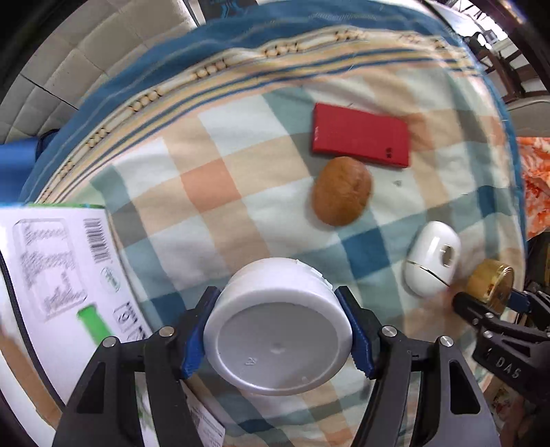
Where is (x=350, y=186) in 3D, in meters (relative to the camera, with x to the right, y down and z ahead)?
(0.038, -0.024, 0.102)

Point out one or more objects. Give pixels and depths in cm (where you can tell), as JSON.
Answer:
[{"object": "red flat box", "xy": [360, 139], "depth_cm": 11.2}, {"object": "white oval case", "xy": [432, 259], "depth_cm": 11.1}, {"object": "brown nut", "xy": [342, 191], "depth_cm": 10.4}, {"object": "white tub", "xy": [277, 328], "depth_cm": 7.6}, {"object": "printed carton", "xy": [55, 261]}]

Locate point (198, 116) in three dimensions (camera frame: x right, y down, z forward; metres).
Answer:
(-0.050, -0.075, 0.114)

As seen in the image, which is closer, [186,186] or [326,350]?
[326,350]

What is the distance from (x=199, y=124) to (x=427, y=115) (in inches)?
6.23

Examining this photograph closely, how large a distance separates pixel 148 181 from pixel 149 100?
0.060m

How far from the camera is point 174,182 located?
12.1cm

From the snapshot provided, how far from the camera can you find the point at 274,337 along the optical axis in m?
0.077

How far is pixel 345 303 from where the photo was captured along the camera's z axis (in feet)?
0.307

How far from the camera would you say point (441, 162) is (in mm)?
116

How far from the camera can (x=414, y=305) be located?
0.131m

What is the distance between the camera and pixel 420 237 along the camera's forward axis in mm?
121

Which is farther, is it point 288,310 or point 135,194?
point 135,194

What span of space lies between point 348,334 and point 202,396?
0.155 metres

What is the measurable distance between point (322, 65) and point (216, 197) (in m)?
0.111

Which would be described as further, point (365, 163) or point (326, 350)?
point (365, 163)

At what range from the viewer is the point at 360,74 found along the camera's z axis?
0.335ft

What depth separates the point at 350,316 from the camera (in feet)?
0.279
